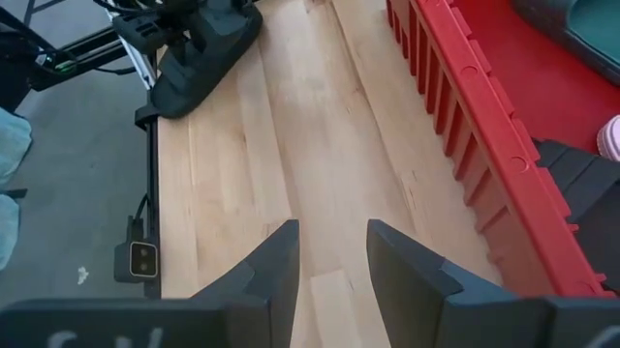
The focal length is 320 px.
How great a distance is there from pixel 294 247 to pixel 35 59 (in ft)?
2.682

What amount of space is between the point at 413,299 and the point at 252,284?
3.9 cm

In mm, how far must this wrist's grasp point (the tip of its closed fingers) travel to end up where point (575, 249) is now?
124

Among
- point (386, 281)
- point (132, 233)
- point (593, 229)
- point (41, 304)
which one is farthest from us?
point (132, 233)

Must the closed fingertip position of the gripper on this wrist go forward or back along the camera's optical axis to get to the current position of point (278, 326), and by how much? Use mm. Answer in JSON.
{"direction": "back", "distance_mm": 44}

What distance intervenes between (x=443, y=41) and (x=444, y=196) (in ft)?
0.679

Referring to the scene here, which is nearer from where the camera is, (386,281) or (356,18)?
(386,281)

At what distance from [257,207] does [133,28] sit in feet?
1.120

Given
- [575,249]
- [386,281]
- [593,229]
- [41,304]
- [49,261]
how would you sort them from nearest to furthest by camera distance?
1. [41,304]
2. [386,281]
3. [575,249]
4. [593,229]
5. [49,261]

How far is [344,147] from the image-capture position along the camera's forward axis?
420 millimetres

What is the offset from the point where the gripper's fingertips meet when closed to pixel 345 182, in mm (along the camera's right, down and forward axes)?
(37, -10, 294)

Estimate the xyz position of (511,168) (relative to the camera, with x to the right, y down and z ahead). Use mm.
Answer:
(109, -4, 167)

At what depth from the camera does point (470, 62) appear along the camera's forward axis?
7.69 inches

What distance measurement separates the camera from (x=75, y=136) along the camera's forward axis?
1874 millimetres

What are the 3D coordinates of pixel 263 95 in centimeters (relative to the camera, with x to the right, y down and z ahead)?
(-7.1, -12.5, 49.0)

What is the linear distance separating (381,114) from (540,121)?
0.181 metres

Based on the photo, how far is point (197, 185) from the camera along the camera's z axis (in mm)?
462

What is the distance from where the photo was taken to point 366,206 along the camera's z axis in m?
0.385

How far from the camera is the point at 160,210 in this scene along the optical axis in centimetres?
46.2

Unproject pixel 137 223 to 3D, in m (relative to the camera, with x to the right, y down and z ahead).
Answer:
(-0.239, 0.068, 0.435)

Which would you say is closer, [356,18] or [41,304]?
[41,304]

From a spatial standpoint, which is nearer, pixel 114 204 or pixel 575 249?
pixel 575 249

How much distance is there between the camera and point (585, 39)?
34.7 cm

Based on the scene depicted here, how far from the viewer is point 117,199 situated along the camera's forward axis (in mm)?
1619

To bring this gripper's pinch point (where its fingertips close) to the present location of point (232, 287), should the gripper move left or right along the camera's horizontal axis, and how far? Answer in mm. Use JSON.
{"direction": "left", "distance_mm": 25}

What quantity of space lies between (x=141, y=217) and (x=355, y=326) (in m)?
0.334

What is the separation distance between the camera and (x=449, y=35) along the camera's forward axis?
8.15 inches
